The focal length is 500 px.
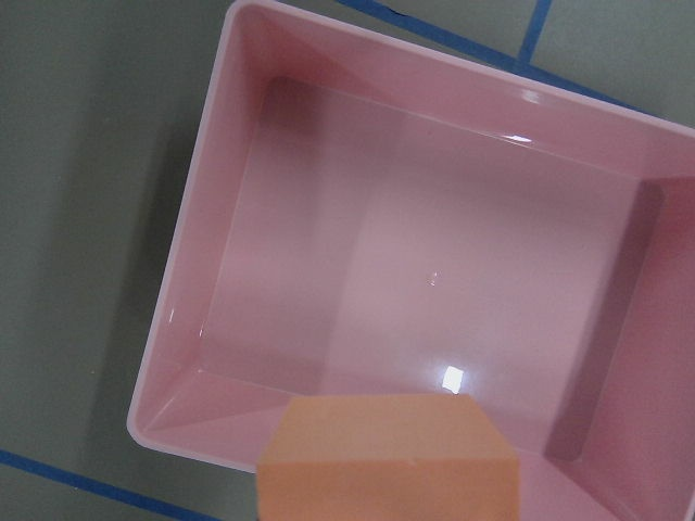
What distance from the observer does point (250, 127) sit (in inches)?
13.44

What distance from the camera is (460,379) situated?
0.380 metres

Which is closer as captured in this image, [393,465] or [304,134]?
[393,465]

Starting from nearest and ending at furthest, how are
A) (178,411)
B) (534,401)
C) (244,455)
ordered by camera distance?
(244,455)
(178,411)
(534,401)

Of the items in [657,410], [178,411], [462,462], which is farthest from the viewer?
[657,410]

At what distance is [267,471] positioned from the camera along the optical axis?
0.116m

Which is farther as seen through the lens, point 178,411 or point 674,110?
point 674,110

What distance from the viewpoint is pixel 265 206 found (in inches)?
14.26

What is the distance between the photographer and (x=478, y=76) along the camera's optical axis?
0.267 meters

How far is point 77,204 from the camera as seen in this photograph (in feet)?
1.171

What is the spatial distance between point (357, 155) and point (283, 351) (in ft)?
0.500

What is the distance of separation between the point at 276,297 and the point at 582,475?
0.263 metres

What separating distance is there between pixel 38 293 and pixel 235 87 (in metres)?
0.214

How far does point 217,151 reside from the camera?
0.286 meters

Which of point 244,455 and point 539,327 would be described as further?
point 539,327

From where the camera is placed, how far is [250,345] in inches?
14.62

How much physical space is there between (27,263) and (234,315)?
151mm

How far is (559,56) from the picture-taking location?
363mm

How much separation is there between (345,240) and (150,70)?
0.592 feet

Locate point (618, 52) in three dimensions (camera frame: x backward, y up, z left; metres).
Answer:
(-0.364, 0.152, -0.196)

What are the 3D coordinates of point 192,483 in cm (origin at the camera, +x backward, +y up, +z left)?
(-38.2, -16.8, 11.7)

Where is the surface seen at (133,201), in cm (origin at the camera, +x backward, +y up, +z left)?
(-35.8, 4.4, 15.2)

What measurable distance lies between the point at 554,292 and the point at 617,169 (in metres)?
0.100
